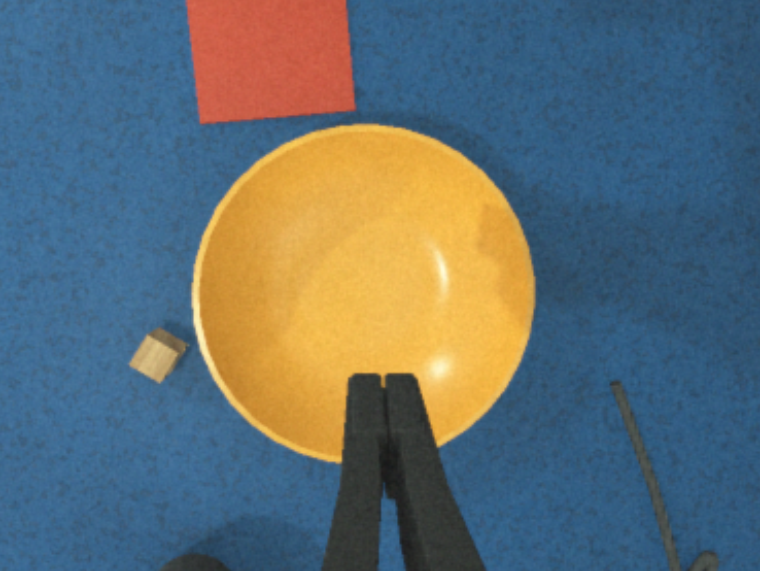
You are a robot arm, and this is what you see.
Ignoring left-right and up-down, how far ahead of the fingers along the gripper's pointing direction is the cube seen at 157,355? Give it in mm. Just the number.
112
How long is a straight line from the fingertips to the bowl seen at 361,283? Give it in mm. Just the number.
152
How far ahead along the tool axis is the tile seen at 268,36 from the TCP? Give it in mm. Just the number.
196
The spot at pixel 602,306 closer than 100 mm to the fingertips?
no
Sighting down the gripper, is the tile seen at 268,36 within 32 mm of that line?
no
Is the cube seen at 157,355 positioned to the left or right of the gripper in this frame?
left
